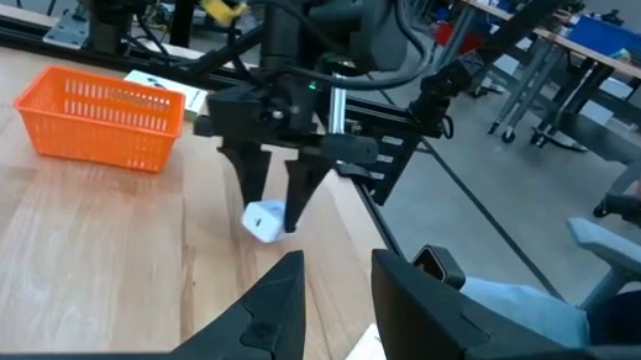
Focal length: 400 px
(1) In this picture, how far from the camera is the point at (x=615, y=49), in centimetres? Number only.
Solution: 312.3
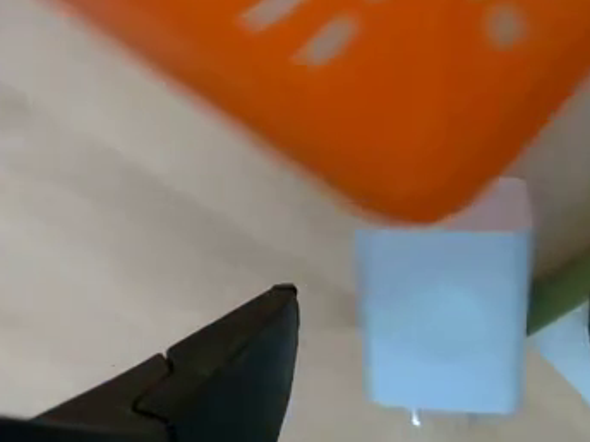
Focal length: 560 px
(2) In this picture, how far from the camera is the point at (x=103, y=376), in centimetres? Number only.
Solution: 15.8
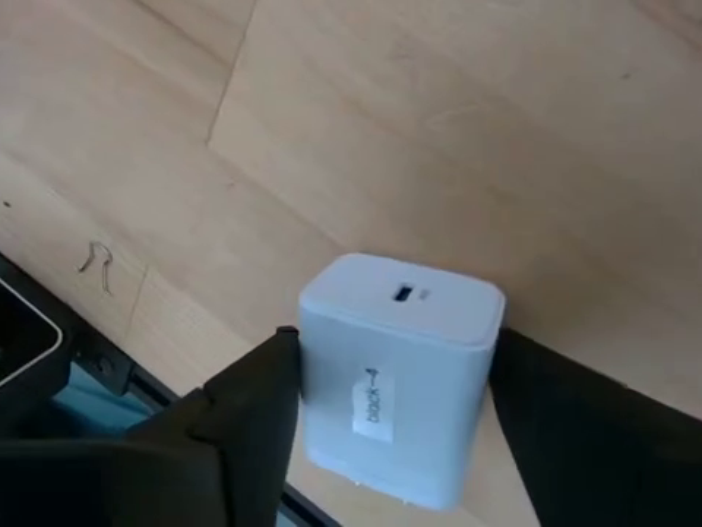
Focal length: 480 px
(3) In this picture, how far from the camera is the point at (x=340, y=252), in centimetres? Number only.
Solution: 11.5
